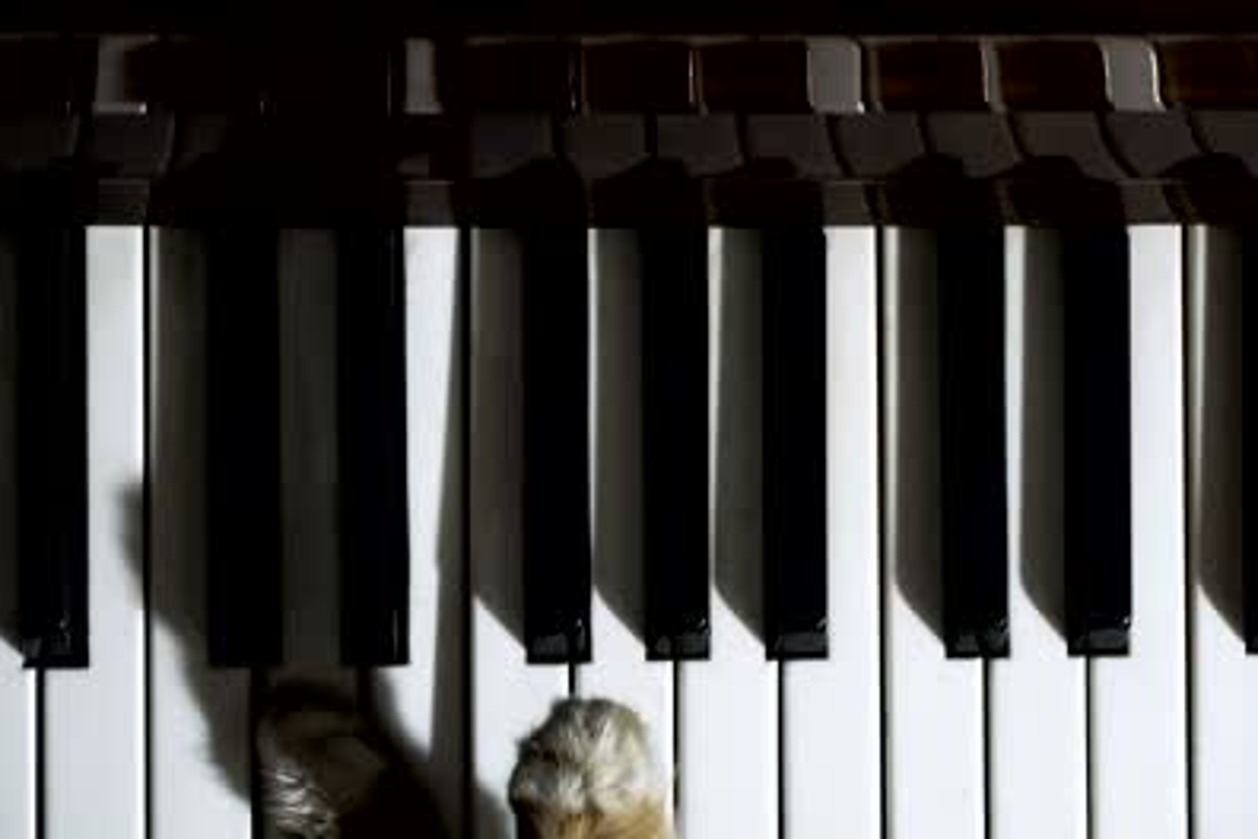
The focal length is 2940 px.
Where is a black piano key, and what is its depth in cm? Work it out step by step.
Location: (243, 449)
Edge pixels: (239, 224), (246, 665)
Apparent size = √((246 - 239)² + (665 - 224)²) = 441 px
Actual size ≈ 9.6 cm
Depth = focal length · actual size / apparent size = 2940 · 9.6 / 441 = 64.0 cm
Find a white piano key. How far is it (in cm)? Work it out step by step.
Location: (621, 503)
Edge pixels: (601, 230), (671, 802)
Apparent size = √((671 - 601)² + (802 - 230)²) = 576 px
Actual size ≈ 12.7 cm
Depth = focal length · actual size / apparent size = 2940 · 12.7 / 576 = 64.8 cm
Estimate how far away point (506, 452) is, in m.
0.650
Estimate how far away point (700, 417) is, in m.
0.646
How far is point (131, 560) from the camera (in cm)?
64.8
